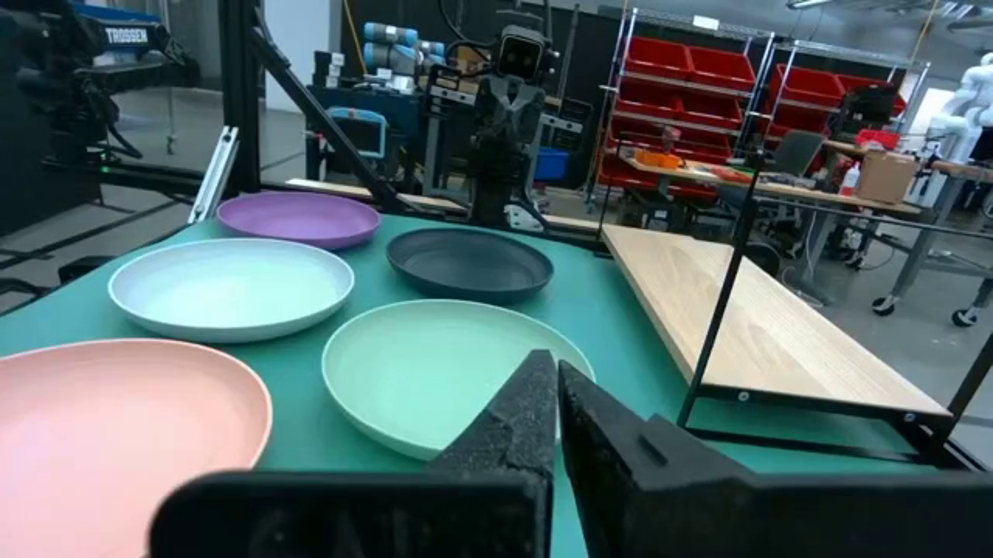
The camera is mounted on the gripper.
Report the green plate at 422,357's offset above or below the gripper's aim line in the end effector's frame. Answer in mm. Down: 140 mm
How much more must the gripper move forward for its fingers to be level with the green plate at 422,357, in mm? 257 mm
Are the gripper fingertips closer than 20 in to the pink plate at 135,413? Yes
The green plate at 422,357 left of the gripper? Yes
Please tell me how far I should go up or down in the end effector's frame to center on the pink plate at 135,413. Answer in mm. Down: 123 mm
